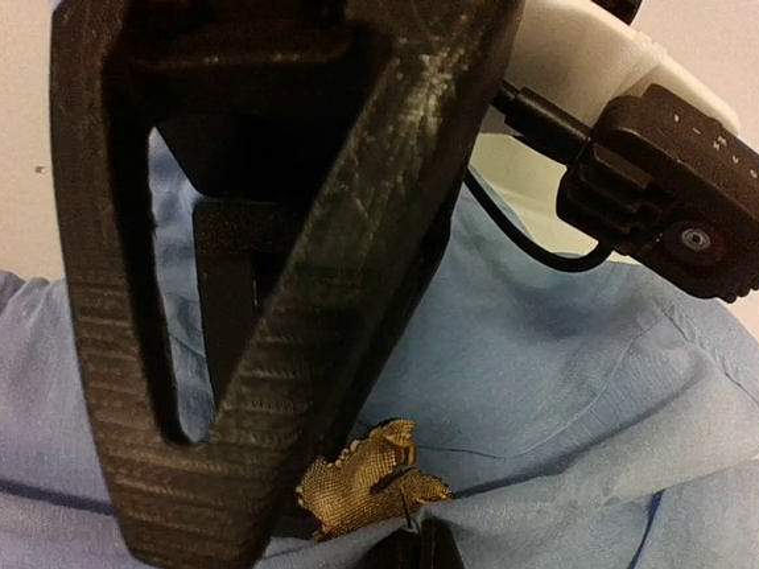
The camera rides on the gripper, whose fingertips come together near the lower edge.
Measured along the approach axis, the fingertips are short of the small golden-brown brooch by 14 mm.
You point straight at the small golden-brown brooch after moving 9 mm left and 9 mm up.
